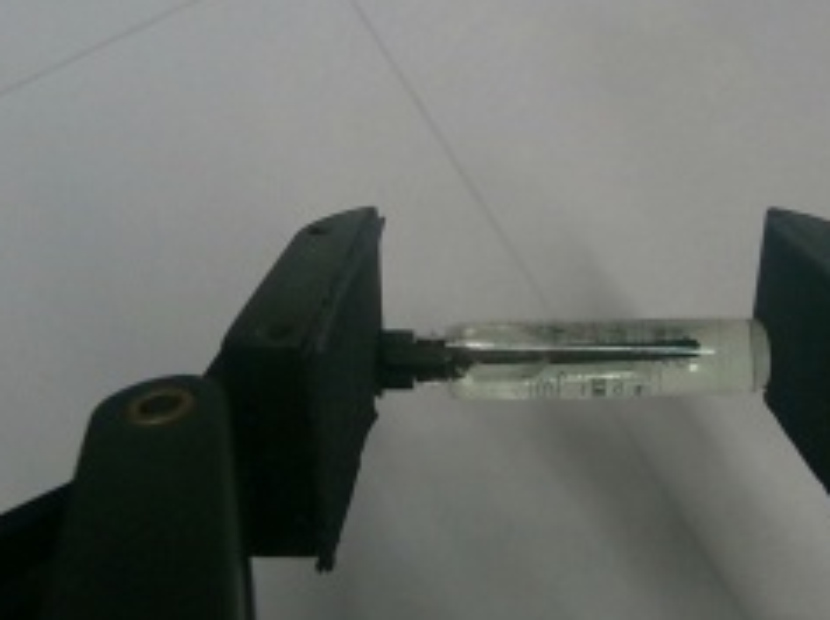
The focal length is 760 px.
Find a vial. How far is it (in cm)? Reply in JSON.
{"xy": [642, 359], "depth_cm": 8.3}
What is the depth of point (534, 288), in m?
0.145
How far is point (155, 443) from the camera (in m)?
0.061
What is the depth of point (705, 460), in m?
0.130
